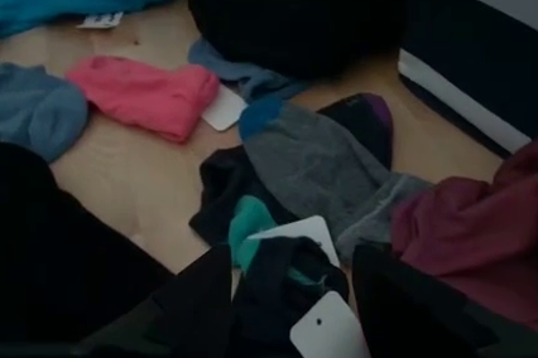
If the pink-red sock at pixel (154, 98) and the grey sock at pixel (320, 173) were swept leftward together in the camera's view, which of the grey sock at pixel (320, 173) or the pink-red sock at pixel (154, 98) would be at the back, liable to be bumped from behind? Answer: the grey sock
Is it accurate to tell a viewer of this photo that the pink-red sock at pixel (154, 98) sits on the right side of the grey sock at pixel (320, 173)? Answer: no
